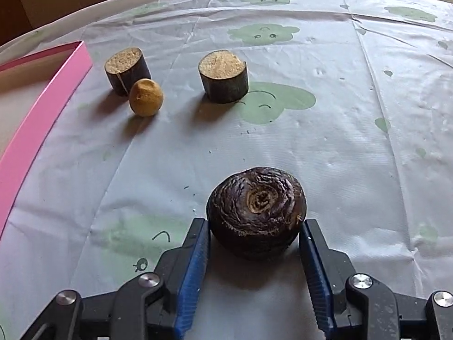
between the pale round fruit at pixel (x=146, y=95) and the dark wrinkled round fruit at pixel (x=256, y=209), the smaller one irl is the pale round fruit.
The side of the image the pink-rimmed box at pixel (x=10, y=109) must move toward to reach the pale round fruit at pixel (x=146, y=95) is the right.
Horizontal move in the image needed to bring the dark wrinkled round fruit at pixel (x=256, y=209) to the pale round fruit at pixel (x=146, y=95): left.
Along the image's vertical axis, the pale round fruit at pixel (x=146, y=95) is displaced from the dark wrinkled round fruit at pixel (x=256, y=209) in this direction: up.
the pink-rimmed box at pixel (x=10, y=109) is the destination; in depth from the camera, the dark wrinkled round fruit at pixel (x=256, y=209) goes farther
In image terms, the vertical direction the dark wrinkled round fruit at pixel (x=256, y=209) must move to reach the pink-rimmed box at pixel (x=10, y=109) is up.
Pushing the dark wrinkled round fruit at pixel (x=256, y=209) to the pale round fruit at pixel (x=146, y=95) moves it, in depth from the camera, farther
